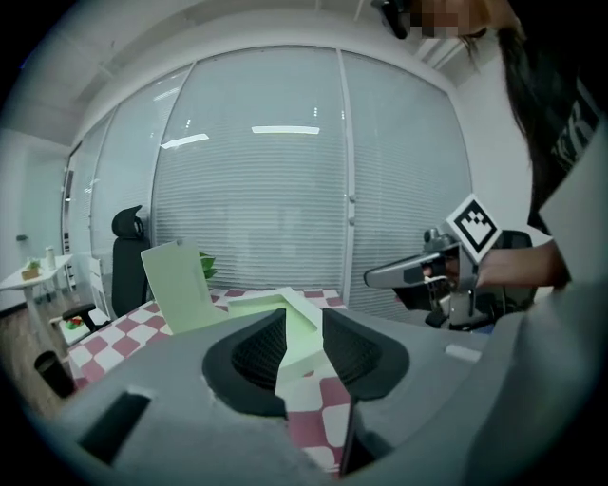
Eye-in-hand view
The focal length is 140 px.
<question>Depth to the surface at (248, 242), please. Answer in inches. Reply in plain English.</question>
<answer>From where the picture was taken, the surface at (248, 242) is about 26in away.</answer>
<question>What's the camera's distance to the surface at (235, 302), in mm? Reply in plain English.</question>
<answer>Along the camera's viewing axis, the surface at (235, 302) is 438mm out.</answer>
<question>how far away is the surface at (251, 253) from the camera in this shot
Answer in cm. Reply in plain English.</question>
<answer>The estimated depth of the surface at (251, 253) from the camera is 66cm.</answer>
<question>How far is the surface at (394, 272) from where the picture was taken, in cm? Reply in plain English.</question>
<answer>The surface at (394, 272) has a depth from the camera of 16cm.</answer>
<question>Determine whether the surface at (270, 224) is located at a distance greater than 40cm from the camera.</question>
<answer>Yes.</answer>
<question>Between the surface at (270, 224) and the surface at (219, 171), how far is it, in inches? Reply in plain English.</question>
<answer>distance from the surface at (219, 171) to the surface at (270, 224) is roughly 15in</answer>
